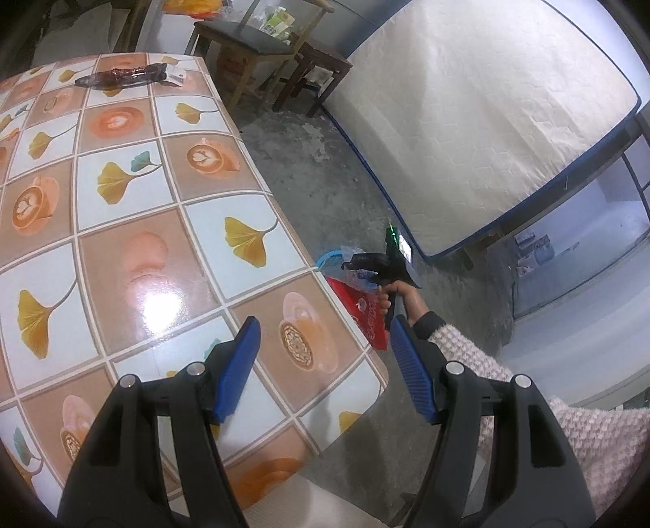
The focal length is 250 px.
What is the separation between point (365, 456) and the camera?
62.5 centimetres

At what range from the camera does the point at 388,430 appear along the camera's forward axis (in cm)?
71.9

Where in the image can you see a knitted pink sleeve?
(586,434)

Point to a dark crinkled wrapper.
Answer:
(121, 76)

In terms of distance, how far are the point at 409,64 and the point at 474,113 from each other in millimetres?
508

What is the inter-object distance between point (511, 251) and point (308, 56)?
399.8cm

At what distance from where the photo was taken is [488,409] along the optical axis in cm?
6.1

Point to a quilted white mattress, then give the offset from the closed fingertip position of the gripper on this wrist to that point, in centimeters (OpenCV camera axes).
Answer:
(487, 121), offset (82.3, -73.6, 80.6)

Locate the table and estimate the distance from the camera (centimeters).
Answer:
[121, 252], 14.1 centimeters

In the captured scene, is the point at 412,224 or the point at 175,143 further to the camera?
the point at 412,224

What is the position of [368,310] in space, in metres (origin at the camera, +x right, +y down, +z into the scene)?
(0.101, 0.123, 0.589)

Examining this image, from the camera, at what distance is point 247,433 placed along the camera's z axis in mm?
136

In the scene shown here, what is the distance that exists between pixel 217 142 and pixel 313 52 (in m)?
1.117

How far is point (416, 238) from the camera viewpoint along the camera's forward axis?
135.5cm

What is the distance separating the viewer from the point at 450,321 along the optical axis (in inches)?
48.48

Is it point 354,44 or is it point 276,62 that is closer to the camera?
point 276,62

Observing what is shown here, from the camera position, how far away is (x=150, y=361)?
12.4cm

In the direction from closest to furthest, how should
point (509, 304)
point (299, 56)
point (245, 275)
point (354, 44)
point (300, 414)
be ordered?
point (300, 414) < point (245, 275) < point (299, 56) < point (354, 44) < point (509, 304)

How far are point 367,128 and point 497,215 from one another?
910 mm

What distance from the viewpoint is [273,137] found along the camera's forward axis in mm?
1110

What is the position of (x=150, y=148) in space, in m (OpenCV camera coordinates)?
(-0.178, -0.112, 0.190)
